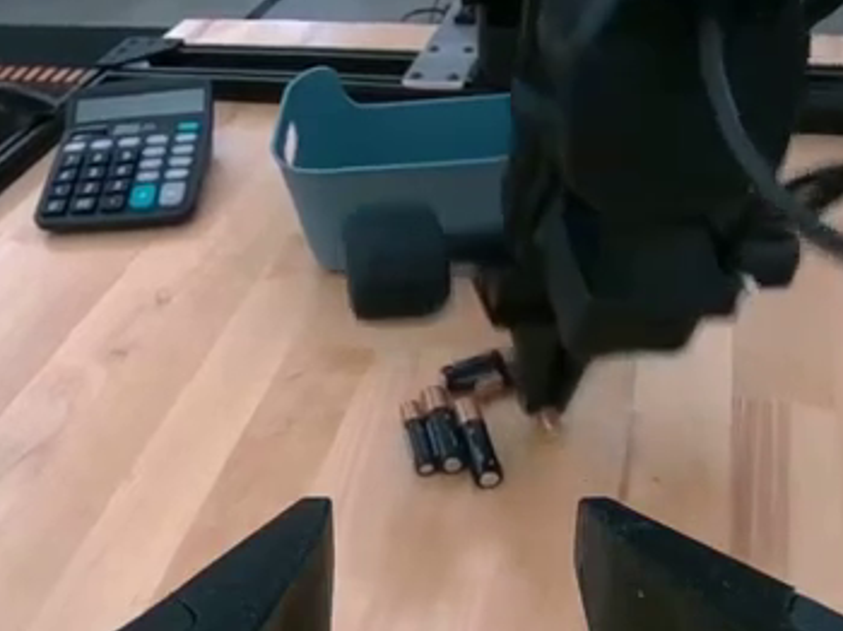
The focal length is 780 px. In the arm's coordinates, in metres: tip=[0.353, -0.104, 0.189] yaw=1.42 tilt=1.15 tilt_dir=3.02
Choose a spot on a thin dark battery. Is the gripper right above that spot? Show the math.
Thin dark battery: pixel (427, 463)
Where the gripper would land: below the picture
Gap right in the picture ≈ -0.001 m
Gap up in the picture ≈ 0.179 m
Picture right, in the arm's axes = (cos(yaw), sin(yaw)) = (cos(1.42), sin(1.42)) = (0.150, 0.989)
Picture up, in the arm's axes = (-sin(yaw), cos(yaw)) = (-0.989, 0.150)
Move = gap right * picture right + gap up * picture up = -0.001 * (0.150, 0.989) + 0.179 * (-0.989, 0.150) = (-0.177, 0.026) m
Goal = tip + move = (0.353, -0.104) + (-0.177, 0.026) = (0.176, -0.078) m
Distance to move = sqrt((-0.177)^2 + 0.026^2) = 0.179 m
Lined up (within 0.02 m)? 0.179 >= 0.02, so no
